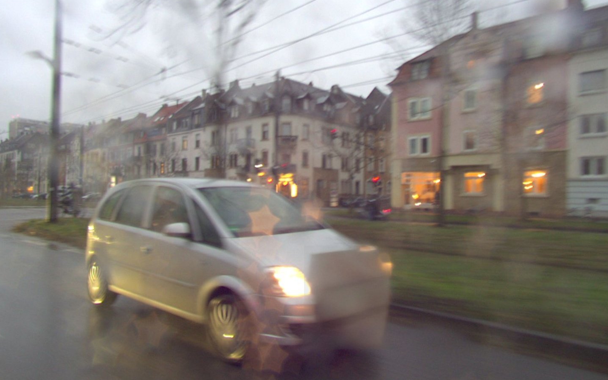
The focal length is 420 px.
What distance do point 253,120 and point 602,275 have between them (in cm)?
5125

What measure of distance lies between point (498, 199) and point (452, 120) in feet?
25.2

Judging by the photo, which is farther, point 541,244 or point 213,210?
point 541,244

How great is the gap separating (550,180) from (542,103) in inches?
234

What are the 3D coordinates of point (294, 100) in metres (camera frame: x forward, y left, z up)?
(55.40, 1.27, 11.37)

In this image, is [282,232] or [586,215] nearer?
[282,232]

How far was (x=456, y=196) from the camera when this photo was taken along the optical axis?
1493 inches

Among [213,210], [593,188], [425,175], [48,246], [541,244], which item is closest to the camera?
[213,210]

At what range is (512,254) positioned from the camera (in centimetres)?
1010

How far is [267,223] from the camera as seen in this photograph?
17.4 feet

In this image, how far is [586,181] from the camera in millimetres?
31741

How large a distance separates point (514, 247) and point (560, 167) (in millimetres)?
25357

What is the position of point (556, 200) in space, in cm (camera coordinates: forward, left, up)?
(3305, -1930, -77)

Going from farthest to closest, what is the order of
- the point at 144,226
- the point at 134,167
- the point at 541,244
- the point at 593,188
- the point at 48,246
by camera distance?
the point at 134,167
the point at 593,188
the point at 541,244
the point at 48,246
the point at 144,226

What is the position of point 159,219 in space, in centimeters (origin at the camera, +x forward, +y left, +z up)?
(438, 151, -30)

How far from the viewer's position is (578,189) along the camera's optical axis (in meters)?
32.1

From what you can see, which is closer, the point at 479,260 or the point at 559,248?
the point at 479,260

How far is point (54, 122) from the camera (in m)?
15.6

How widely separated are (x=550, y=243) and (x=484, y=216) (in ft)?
65.7

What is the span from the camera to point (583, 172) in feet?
105

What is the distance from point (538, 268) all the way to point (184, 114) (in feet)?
233

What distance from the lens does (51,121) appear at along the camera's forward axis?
50.9 ft

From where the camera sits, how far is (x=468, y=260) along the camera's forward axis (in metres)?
8.86
